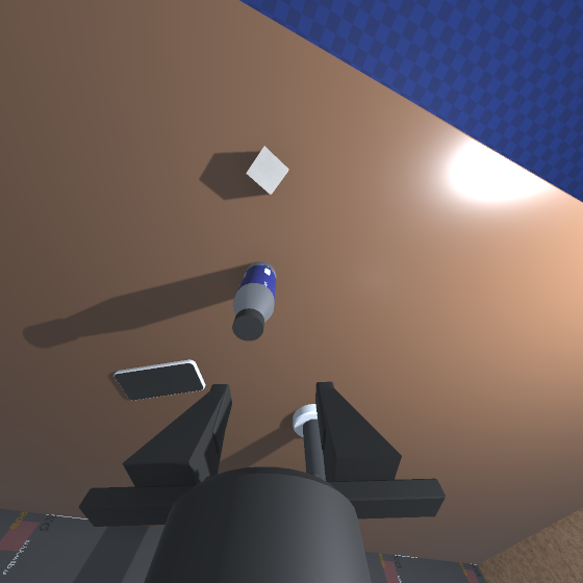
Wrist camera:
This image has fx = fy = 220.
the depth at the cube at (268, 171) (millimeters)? Roughly 251 mm.
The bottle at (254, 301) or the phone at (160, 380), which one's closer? The bottle is closer.
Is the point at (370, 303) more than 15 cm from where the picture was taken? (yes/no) Yes
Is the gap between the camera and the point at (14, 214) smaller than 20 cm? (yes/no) No
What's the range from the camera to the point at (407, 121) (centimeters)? Depth: 26.5 cm.
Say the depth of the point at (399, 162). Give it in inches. That's 11.2 in.
